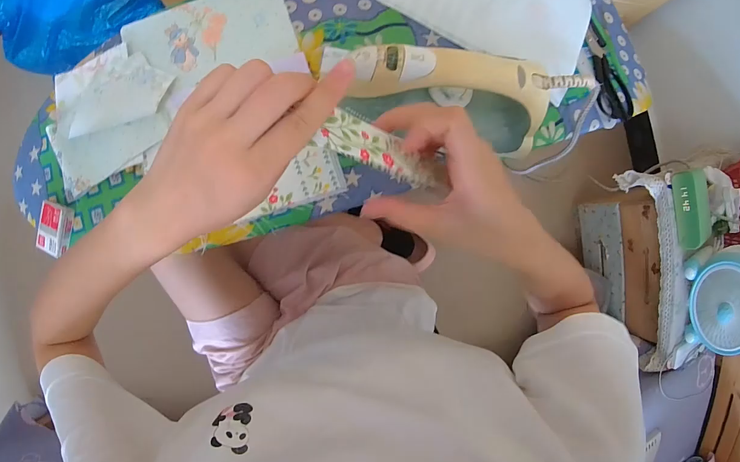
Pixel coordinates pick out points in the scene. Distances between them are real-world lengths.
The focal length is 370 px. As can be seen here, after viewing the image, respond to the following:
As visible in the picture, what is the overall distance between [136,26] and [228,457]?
45.6 centimetres

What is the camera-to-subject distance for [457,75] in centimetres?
28.6

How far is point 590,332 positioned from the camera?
0.882 feet

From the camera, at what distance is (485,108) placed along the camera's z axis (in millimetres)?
342

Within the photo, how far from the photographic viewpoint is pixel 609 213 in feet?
2.631

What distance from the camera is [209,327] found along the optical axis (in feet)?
1.599

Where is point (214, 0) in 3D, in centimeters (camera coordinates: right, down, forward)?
(-18.0, -27.1, 35.0)

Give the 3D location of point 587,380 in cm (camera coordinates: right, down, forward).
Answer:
(16.9, 11.8, 23.5)

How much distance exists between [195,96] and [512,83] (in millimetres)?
253

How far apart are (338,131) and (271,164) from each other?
4.4 cm

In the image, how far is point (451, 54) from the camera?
28.1 centimetres

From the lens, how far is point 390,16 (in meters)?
0.381

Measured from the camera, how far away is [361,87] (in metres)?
0.316

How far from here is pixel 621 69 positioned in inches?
16.23

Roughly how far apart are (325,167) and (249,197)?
0.201 meters

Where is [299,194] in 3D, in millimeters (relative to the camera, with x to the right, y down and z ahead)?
(-73, -38, 379)

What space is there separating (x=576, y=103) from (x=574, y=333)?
11.88 inches

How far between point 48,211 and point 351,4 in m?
0.429
